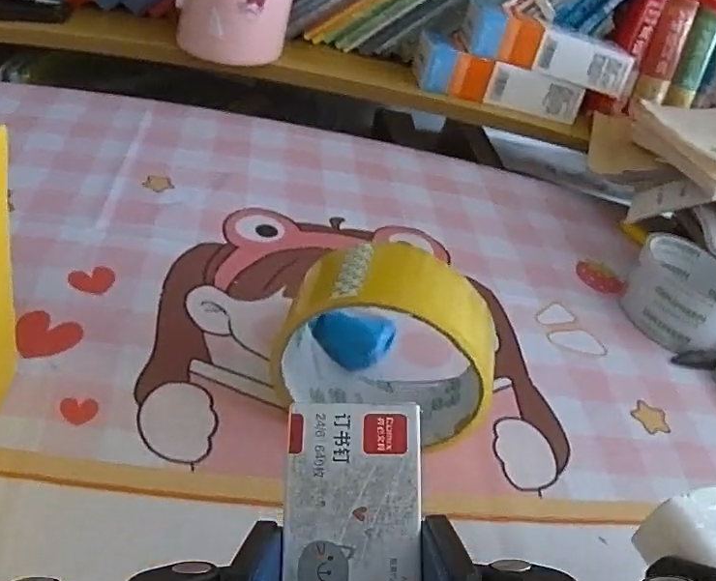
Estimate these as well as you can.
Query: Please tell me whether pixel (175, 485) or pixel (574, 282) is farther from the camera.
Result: Looks like pixel (574, 282).
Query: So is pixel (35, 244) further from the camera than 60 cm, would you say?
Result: No
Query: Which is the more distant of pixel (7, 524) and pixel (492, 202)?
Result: Farther: pixel (492, 202)
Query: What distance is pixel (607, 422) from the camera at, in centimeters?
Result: Pixel (607, 422) sits about 36.7 cm away.
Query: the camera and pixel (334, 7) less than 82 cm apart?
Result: Yes
